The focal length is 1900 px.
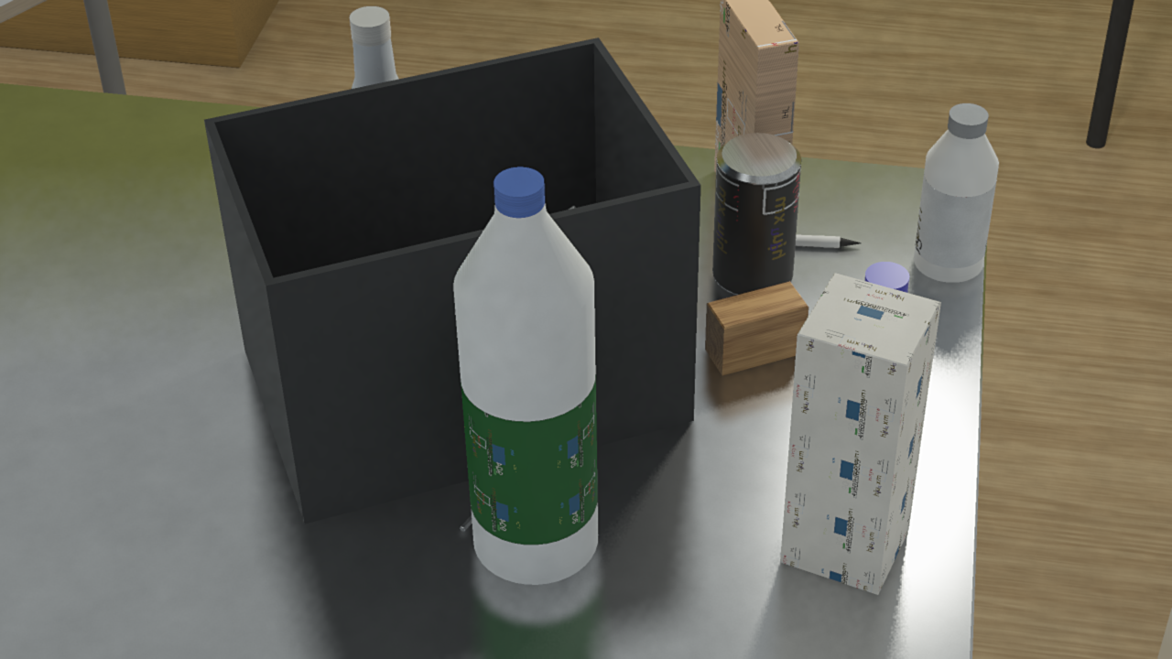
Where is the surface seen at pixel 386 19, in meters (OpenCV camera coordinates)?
(-0.150, -0.234, 1.430)

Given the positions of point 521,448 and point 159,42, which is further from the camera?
point 159,42

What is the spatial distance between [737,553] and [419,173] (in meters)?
0.378

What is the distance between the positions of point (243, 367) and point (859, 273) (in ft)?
1.653

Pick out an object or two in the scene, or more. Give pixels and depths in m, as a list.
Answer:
- block [754, 328]: 1.444 m

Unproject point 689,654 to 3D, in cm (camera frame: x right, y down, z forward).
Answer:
(6.8, 21.6, 125.7)

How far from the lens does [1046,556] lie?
2.147 meters

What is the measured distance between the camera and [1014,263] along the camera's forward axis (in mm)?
2548

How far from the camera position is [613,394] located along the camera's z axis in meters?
1.380

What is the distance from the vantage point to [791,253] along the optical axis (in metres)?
1.521

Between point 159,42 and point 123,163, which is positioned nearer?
point 123,163

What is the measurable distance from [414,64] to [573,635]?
1799mm

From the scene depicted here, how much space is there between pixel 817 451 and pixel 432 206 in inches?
15.50

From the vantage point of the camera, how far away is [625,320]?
4.390 ft

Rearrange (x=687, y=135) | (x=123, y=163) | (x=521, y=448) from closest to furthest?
(x=521, y=448) → (x=123, y=163) → (x=687, y=135)

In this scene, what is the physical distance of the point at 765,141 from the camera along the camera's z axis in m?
1.490

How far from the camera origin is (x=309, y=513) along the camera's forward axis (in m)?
1.348

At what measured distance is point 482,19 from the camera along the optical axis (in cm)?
303.8
